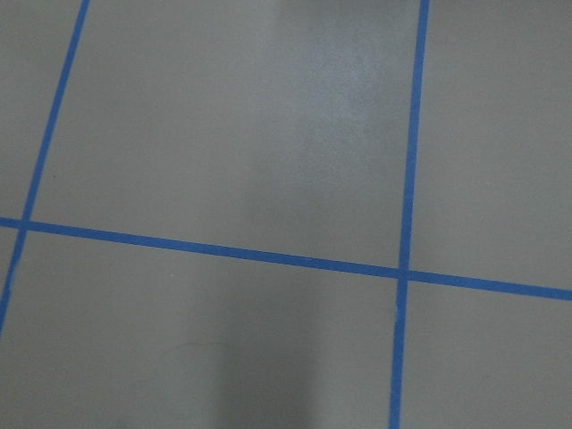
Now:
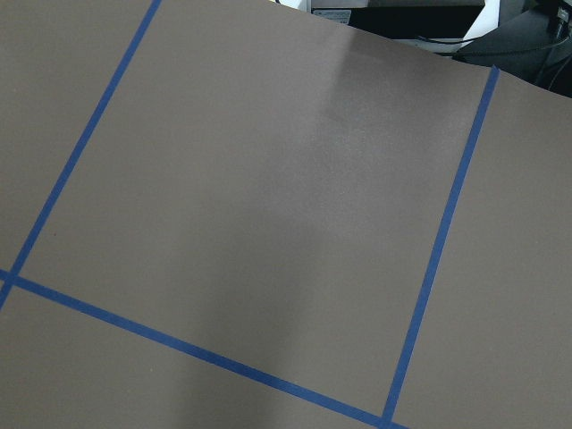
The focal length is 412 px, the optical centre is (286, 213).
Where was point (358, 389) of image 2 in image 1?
[370, 248]
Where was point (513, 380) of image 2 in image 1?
[517, 207]
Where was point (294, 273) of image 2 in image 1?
[286, 159]
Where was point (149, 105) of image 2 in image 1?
[117, 42]
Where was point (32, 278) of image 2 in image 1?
[44, 220]
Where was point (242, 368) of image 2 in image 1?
[256, 254]
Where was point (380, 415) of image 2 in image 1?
[396, 266]
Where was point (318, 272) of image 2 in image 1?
[308, 152]
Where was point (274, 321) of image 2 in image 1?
[277, 205]
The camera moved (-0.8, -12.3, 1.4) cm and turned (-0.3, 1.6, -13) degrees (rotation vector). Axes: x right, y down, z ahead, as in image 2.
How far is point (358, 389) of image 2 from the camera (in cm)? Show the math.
Same point in image 1: (370, 248)
Lens distortion: small
With the camera's turn undone = (370, 248) rotated by (0.3, -1.6, 13) degrees = (348, 262)
Shift in y = 262 − 389 = -127 px
Pixels from centre = 262 − 213 = 49 px
Depth = (focal length × move down − pixels from centre × move ahead) ÷ shift = (412 × (-12.3) − 49 × 1.4) ÷ (-127) = (-5067.6 − 68.6) ÷ (-127) = -5136.2 ÷ (-127) = 40.4 cm
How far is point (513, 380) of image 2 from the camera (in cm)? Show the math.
Same point in image 1: (517, 207)
Lens distortion: small
With the camera's turn undone = (517, 207) rotated by (0.3, -1.6, 13) degrees = (498, 255)
Shift in y = 255 − 380 = -125 px
Pixels from centre = 255 − 213 = 42 px
Depth = (focal length × move down − pixels from centre × move ahead) ÷ shift = (412 × (-12.3) − 42 × 1.4) ÷ (-125) = (-5067.6 − 58.8) ÷ (-125) = -5126.4 ÷ (-125) = 41.0 cm
